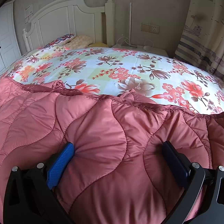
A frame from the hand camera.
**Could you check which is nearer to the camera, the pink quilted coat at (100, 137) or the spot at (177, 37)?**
pink quilted coat at (100, 137)

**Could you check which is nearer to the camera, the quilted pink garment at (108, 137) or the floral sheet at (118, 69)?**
quilted pink garment

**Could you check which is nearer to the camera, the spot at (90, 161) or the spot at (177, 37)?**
spot at (90, 161)

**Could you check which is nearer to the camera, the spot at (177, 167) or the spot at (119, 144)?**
spot at (177, 167)

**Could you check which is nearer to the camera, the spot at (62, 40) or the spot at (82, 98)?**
spot at (82, 98)

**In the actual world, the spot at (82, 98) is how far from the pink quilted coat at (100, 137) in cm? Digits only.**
5.7

